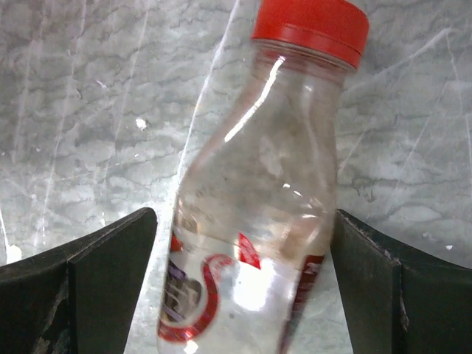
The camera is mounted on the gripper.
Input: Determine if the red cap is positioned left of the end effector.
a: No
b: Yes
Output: a
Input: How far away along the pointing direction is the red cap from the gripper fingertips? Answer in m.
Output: 0.018 m
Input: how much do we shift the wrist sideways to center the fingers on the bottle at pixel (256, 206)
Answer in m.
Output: 0.007 m to the right
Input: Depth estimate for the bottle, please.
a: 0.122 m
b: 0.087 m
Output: a
